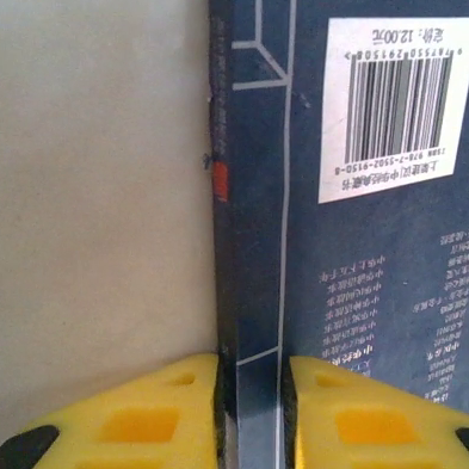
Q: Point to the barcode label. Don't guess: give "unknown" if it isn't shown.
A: column 387, row 109
